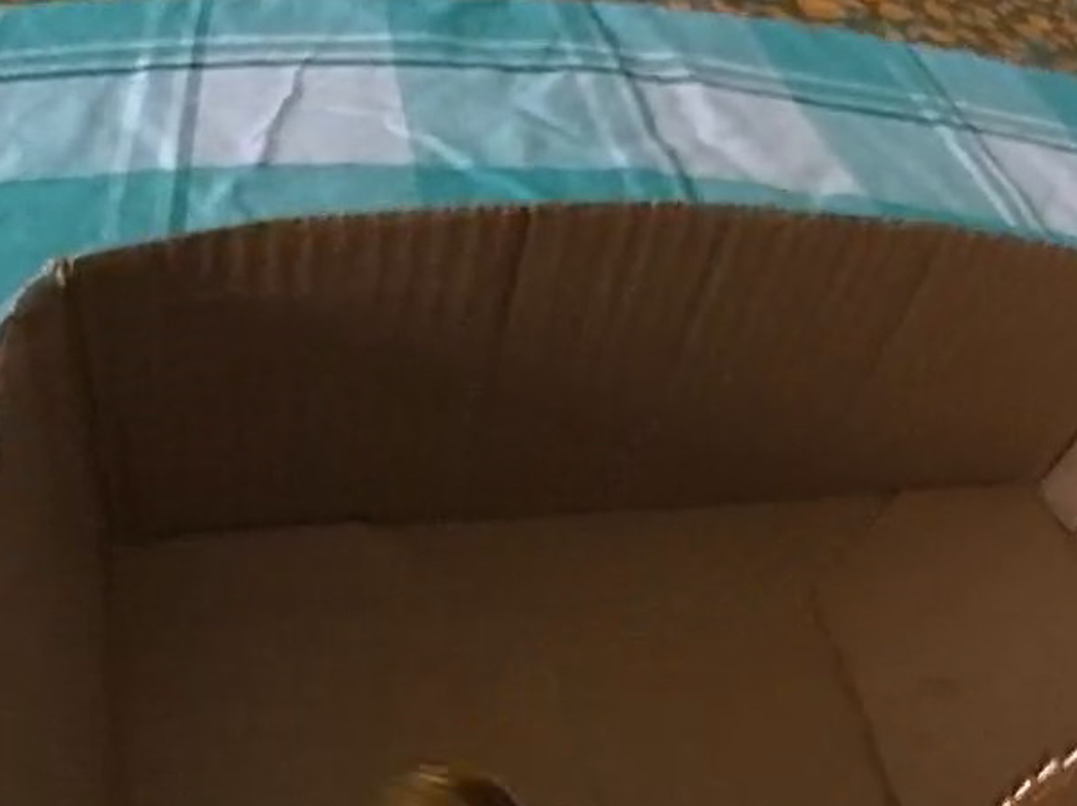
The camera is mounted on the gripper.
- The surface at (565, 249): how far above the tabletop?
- 8.8 cm.
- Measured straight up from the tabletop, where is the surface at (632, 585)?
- 0.0 cm.
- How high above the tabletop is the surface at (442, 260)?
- 8.7 cm.
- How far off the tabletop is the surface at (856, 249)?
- 8.9 cm.
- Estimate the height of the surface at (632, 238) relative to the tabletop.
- 9.1 cm.
